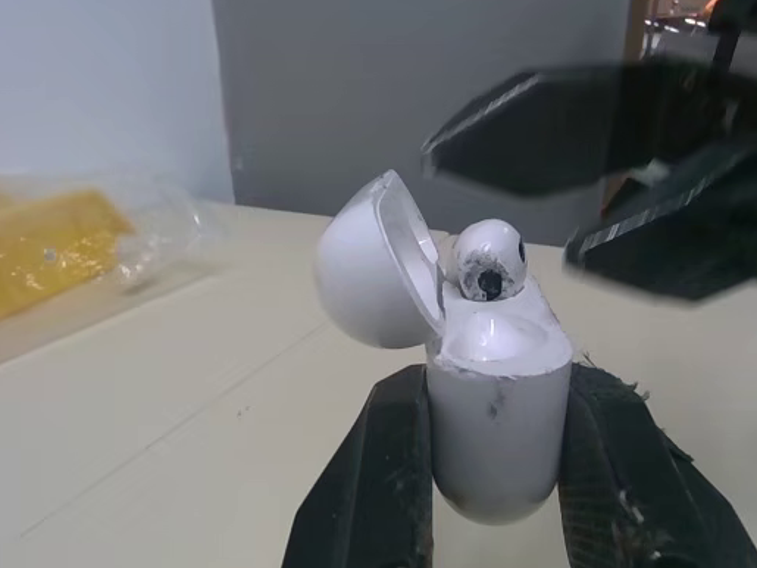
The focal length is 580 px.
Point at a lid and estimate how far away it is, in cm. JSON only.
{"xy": [379, 275], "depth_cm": 7.7}
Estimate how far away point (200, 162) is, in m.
0.789
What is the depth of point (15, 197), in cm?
44.5
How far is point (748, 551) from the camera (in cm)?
6.2
